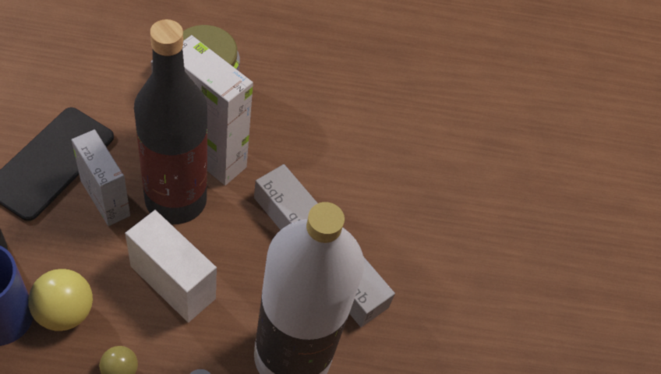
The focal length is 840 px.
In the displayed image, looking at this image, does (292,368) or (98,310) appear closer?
(292,368)

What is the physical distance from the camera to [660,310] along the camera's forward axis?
3.419ft

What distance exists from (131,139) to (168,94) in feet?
0.853

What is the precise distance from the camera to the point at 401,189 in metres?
1.089

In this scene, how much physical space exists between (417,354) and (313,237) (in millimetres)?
336

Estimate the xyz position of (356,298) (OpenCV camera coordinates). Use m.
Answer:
(0.030, 0.126, 0.953)

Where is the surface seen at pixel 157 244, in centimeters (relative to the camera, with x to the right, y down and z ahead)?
(-18.8, 6.2, 91.2)

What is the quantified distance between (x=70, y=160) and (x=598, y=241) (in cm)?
67.6

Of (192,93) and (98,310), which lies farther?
(98,310)

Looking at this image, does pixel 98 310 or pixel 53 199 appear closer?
pixel 98 310

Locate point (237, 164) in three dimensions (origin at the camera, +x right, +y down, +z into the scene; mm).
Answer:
(-116, -29, 1044)

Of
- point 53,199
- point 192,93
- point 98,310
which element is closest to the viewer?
point 192,93

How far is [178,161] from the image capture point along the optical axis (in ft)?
2.975

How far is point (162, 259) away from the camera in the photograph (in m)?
0.903

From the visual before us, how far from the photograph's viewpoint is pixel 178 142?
2.881 ft

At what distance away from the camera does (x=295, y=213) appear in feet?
3.286

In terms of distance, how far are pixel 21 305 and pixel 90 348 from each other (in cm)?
9.1

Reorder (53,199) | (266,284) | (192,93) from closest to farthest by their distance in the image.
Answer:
(266,284) < (192,93) < (53,199)

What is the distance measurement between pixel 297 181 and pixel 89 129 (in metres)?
0.277

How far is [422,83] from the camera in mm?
1188

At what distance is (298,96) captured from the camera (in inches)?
45.21

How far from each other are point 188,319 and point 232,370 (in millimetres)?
77

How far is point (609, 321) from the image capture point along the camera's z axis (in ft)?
3.363
